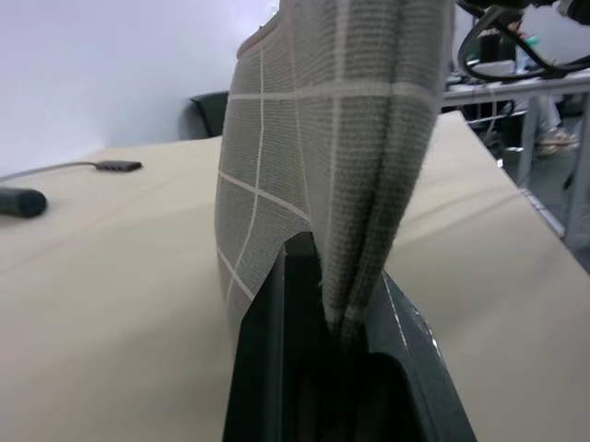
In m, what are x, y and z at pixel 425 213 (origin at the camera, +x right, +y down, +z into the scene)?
(0.098, -0.007, 0.270)

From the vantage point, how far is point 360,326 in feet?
0.20

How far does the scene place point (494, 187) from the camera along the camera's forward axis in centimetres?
30.2

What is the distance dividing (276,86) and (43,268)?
24.8cm

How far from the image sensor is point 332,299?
6.2cm

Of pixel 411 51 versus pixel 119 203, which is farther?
pixel 119 203

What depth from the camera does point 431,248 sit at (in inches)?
8.76

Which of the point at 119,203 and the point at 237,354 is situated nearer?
the point at 237,354

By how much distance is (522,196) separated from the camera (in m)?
0.28

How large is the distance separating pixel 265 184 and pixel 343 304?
0.241ft

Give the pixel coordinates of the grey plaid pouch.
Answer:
(323, 157)

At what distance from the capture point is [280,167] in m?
0.12

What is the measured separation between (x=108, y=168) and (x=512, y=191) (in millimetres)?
564

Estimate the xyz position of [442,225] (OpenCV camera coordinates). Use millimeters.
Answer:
(103, 2, 250)

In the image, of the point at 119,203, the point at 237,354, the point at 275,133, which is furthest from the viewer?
the point at 119,203

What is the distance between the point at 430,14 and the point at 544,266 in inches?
7.30

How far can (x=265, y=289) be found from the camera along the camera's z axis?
69 millimetres

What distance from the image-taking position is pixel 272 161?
124 mm
